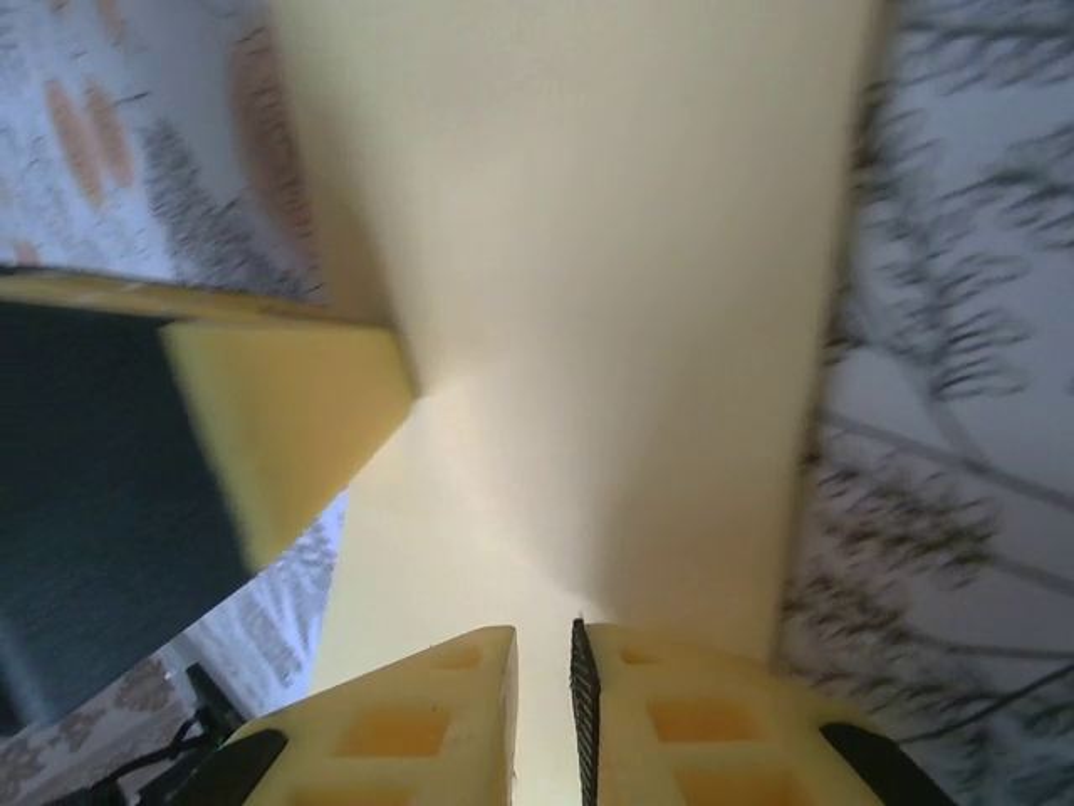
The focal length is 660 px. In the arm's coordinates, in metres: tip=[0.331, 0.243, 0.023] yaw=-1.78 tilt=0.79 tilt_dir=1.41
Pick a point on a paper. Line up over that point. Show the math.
Paper: at (604, 286)
Going straight down, the gripper lands at: (603, 608)
Error right in the image ≈ -0.002 m
Error up in the image ≈ 0.051 m
Image right, in the arm's axes = (cos(yaw), sin(yaw)) = (cos(-1.78), sin(-1.78)) = (-0.208, -0.978)
Image up, in the arm's axes = (-sin(yaw), cos(yaw)) = (0.978, -0.208)
Move = error right × image right + error up × image up = -0.002 × (-0.208, -0.978) + 0.051 × (0.978, -0.208) = (0.050, -0.009) m
Target = tip + move = (0.331, 0.243) + (0.050, -0.009) = (0.381, 0.234) m
Distance to move = √(0.050² + (-0.009)²) = 0.051 m
Lined up already (within 0.02 m)? 0.051 ≥ 0.02, so no
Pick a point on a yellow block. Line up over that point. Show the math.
Yellow block: at (287, 422)
Going straight down, the gripper lands at: (603, 608)
Error right in the image ≈ -0.036 m
Error up in the image ≈ 0.030 m
Image right, in the arm's axes = (cos(yaw), sin(yaw)) = (cos(-1.78), sin(-1.78)) = (-0.208, -0.978)
Image up, in the arm's axes = (-sin(yaw), cos(yaw)) = (0.978, -0.208)
Move = error right × image right + error up × image up = -0.036 × (-0.208, -0.978) + 0.030 × (0.978, -0.208) = (0.037, 0.029) m
Target = tip + move = (0.331, 0.243) + (0.037, 0.029) = (0.368, 0.272) m
Distance to move = √(0.037² + 0.029²) = 0.047 m
Lined up already (within 0.02 m)? 0.047 ≥ 0.02, so no
